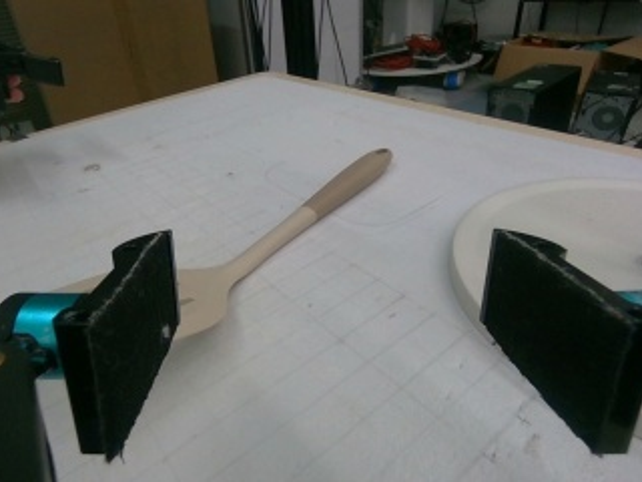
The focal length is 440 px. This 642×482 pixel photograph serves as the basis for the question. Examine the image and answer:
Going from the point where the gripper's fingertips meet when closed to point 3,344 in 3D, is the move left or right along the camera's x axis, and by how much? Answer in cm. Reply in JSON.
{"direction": "left", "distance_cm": 4.7}

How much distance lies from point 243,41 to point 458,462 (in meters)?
2.25

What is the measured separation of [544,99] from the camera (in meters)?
1.54

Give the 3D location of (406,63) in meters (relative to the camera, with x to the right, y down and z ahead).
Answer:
(0.521, -1.098, 2.737)

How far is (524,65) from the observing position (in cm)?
229.9

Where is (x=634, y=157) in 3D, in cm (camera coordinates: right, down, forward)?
(25.0, -6.7, 36.8)

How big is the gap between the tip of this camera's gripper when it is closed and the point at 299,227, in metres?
0.19

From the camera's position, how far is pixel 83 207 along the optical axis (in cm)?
35.5

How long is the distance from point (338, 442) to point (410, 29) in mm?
3055

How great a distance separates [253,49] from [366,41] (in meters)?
1.65

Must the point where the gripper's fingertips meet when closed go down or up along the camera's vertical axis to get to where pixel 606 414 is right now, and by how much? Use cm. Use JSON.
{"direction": "down", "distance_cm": 2.0}

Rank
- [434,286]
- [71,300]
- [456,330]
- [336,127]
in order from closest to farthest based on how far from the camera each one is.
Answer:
[71,300], [456,330], [434,286], [336,127]

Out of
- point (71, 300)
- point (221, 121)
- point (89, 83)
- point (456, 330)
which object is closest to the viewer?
point (71, 300)

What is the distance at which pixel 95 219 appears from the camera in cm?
33.6

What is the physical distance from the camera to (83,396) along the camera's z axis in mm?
63

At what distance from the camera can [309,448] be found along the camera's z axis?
0.17 metres

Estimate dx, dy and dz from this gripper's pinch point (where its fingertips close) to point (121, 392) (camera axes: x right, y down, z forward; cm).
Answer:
(-3.3, 1.9, -4.2)

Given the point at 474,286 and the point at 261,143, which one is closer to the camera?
the point at 474,286

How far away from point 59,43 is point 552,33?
267.6 cm

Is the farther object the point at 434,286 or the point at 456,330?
the point at 434,286

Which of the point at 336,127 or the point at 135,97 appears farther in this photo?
the point at 135,97

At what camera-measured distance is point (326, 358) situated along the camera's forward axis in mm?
208

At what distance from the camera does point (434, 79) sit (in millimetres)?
2767

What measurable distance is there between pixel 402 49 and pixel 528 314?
2.97 meters

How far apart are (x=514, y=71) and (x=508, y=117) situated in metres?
0.97

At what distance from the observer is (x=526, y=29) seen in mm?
2855

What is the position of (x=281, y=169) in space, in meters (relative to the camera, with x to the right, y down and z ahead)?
(-0.036, -0.065, 0.395)
